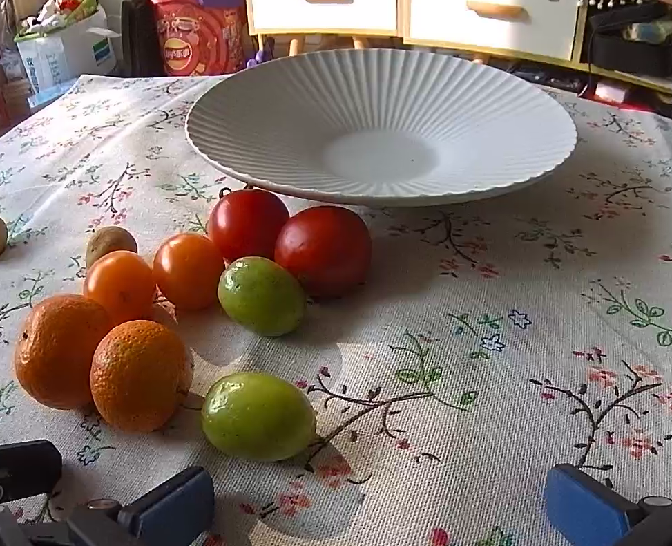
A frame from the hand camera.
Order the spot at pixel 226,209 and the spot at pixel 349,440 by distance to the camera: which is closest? The spot at pixel 349,440, by the look of it.
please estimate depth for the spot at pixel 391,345 It's about 17.7 cm away.
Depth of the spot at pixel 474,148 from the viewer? Estimated at 27.6 cm.
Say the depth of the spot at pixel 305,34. It's about 114.3 cm away.
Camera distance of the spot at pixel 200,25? Roughly 124.2 cm from the viewpoint.
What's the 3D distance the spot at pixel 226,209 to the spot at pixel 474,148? They're about 14.4 cm apart.
